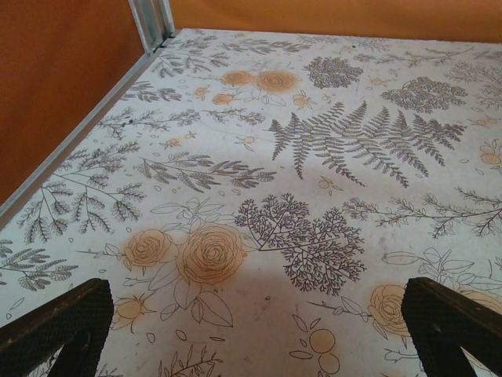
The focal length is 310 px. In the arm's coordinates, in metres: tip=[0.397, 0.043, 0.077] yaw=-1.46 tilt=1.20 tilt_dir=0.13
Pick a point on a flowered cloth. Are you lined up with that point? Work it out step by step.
Flowered cloth: at (314, 157)
Where the gripper would land if lowered vertically: (263, 353)
Offset right in the image ≈ 0.041 m
Offset up in the image ≈ 0.134 m
Image right, in the arm's axes = (cos(yaw), sin(yaw)) = (cos(-1.46), sin(-1.46)) = (0.111, -0.994)
Image up, in the arm's axes = (-sin(yaw), cos(yaw)) = (0.994, 0.111)
Move = offset right × image right + offset up × image up = 0.041 × (0.111, -0.994) + 0.134 × (0.994, 0.111) = (0.138, -0.026) m
New position = tip + move = (0.397, 0.043) + (0.138, -0.026) = (0.535, 0.017) m
Distance to move = √(0.138² + (-0.026)²) = 0.140 m
Lined up (within 0.02 m)? 0.140 ≥ 0.02, so no
